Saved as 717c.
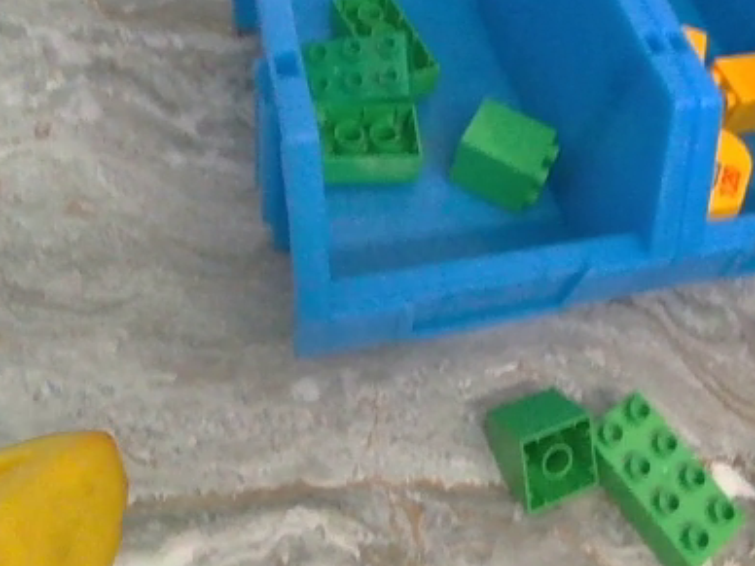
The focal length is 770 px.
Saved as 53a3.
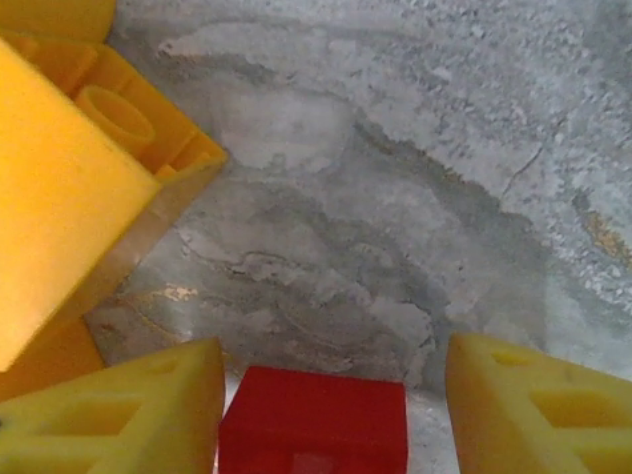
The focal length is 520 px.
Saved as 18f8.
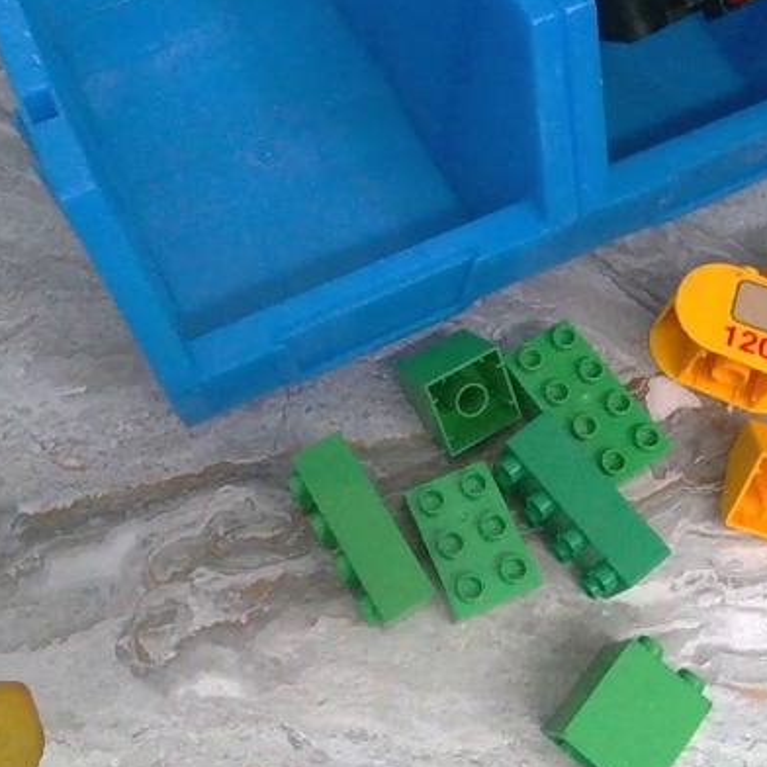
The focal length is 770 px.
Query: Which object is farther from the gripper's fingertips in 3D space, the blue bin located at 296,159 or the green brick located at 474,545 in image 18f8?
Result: The blue bin.
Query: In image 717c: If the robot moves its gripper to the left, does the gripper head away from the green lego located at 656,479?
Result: Yes.
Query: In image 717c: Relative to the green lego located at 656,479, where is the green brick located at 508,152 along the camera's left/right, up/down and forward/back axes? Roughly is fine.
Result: Left 6 centimeters, up 13 centimeters, forward 6 centimeters.
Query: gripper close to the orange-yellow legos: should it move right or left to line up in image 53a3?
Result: Left.
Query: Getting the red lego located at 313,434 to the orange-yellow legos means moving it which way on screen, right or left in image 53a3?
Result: Left.
